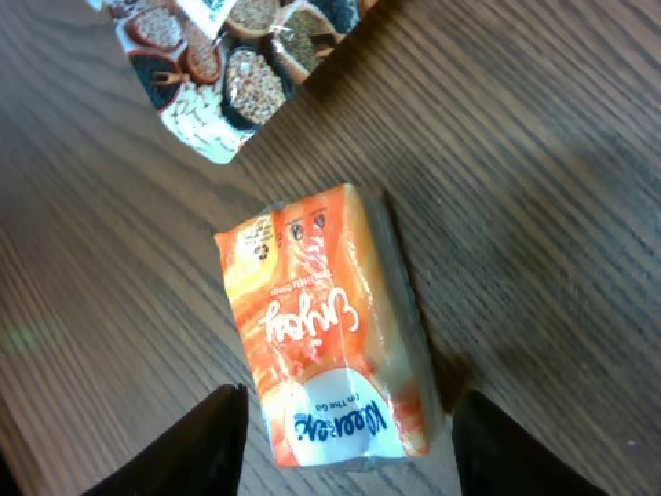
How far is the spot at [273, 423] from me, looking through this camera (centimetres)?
13cm

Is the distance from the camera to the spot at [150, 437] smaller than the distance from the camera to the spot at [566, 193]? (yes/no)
no

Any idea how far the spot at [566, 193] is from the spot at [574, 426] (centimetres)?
6cm

